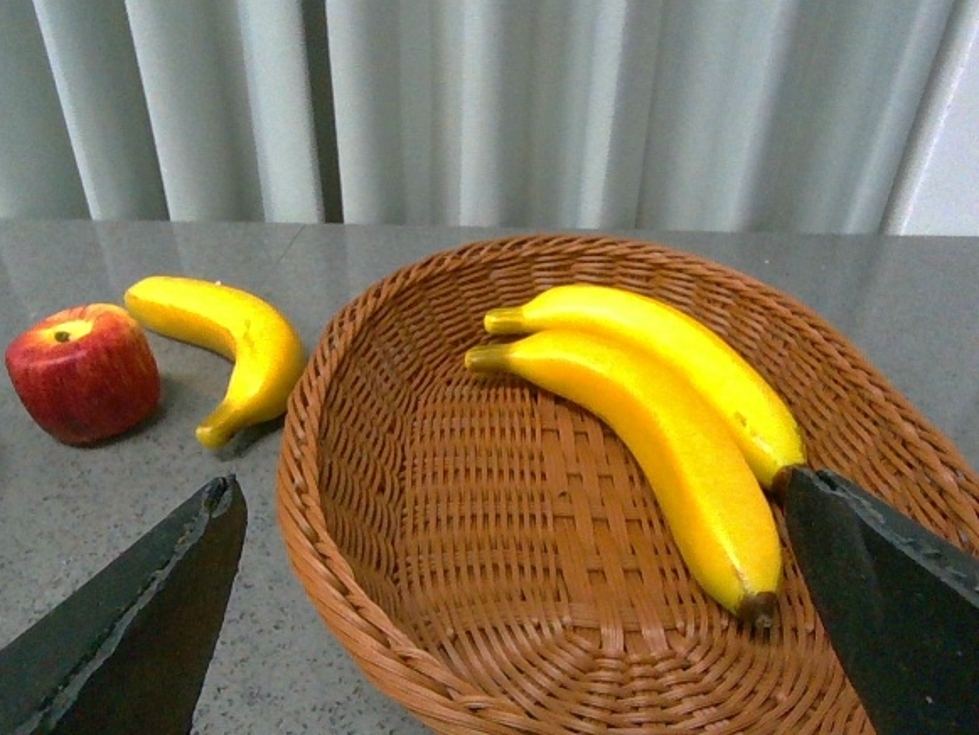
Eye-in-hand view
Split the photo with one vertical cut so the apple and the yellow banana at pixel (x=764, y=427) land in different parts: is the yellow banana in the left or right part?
right
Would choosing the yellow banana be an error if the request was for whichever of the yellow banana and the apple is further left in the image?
yes
